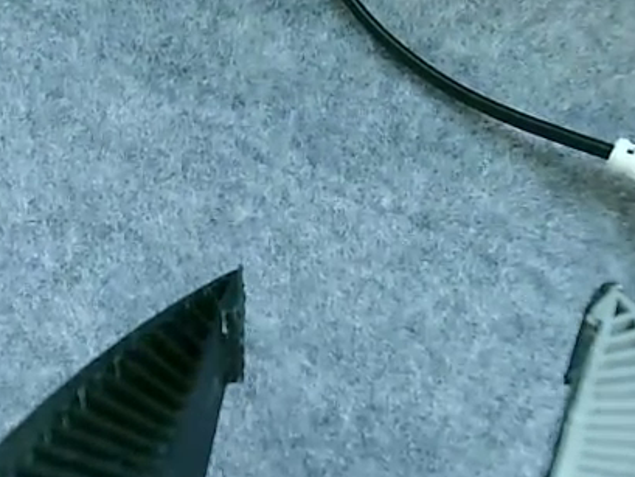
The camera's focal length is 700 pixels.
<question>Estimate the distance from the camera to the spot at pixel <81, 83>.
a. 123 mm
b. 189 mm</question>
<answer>b. 189 mm</answer>
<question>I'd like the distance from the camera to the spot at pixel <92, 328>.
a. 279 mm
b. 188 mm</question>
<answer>b. 188 mm</answer>
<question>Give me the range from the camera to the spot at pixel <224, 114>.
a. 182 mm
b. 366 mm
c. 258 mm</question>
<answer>a. 182 mm</answer>
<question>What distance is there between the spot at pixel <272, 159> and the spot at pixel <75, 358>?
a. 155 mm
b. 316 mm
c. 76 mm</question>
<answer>c. 76 mm</answer>
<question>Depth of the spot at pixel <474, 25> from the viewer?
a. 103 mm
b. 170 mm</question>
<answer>b. 170 mm</answer>
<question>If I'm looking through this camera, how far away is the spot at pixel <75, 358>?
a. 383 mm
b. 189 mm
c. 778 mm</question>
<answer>b. 189 mm</answer>
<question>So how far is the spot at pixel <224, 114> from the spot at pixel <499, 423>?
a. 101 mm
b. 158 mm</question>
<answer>a. 101 mm</answer>
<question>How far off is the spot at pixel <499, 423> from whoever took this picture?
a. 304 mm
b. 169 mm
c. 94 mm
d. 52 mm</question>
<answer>b. 169 mm</answer>
